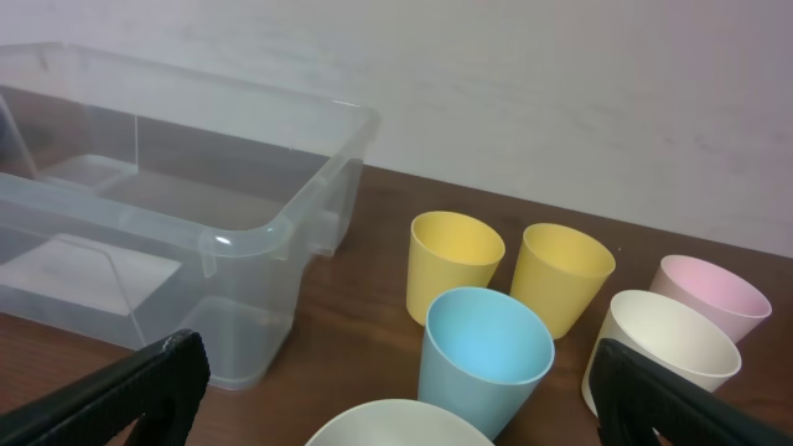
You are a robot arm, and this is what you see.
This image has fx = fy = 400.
<question>Check whether the end effector's approach axis comes within 5 cm of the yellow cup at (459, 248).</question>
<answer>no</answer>
<question>What advance is still needed to bring the fingertips level with the yellow cup at (459, 248) in centimetres?</question>
<answer>about 24.3 cm</answer>
<question>How far ahead of your fingertips is the pink cup at (722, 289), counting only the way the gripper faces in centimetres?</question>
<answer>about 21.6 cm</answer>
<question>The pink cup at (722, 289) sideways from the fingers: how far in centimetres?</question>
<answer>28.1 cm to the right</answer>
